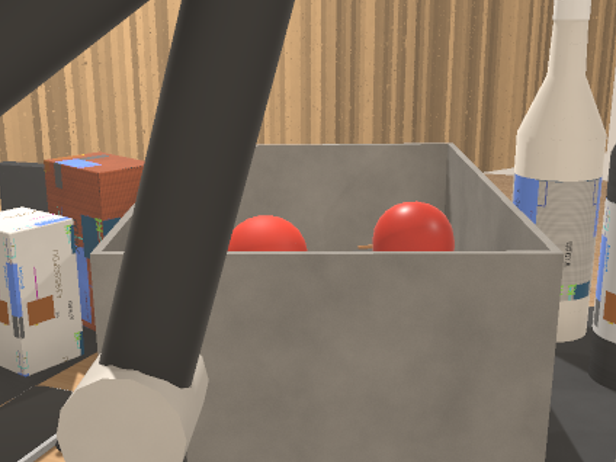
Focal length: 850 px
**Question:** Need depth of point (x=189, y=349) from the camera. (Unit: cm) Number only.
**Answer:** 39.0

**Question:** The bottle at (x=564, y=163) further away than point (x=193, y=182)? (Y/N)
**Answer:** Y

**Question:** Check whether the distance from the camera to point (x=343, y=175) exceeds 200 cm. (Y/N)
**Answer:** N

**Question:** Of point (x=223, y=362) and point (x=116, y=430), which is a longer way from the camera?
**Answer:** point (x=223, y=362)

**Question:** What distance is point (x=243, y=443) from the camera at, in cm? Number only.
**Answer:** 49.8

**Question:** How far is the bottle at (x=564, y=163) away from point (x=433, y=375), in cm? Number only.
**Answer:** 33.3

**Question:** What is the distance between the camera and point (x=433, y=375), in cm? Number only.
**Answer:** 48.6

